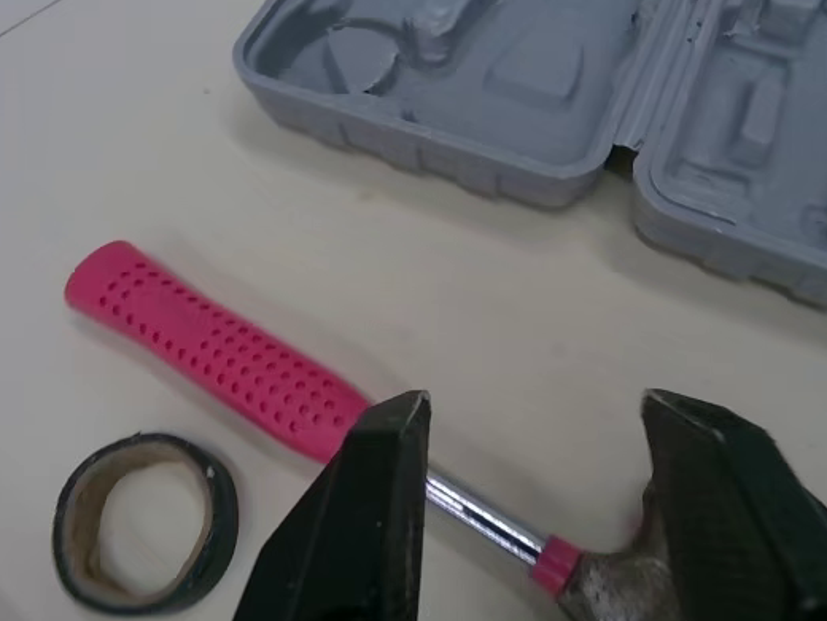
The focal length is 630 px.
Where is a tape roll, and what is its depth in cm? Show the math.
Location: (91, 483)
Edges: (53, 524), (237, 524)
Span in pixels = 237 - 53 = 184 px
True span ≈ 4.1 cm
Distance = focal length · true span / span in pixels = 630 · 4.1 / 184 = 14.0 cm
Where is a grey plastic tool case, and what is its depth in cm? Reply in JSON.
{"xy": [498, 78], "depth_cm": 21.5}
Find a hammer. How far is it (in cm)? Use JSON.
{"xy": [617, 596], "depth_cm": 13.4}
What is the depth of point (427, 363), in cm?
17.7
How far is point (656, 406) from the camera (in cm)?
9.1
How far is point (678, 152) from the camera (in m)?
0.193
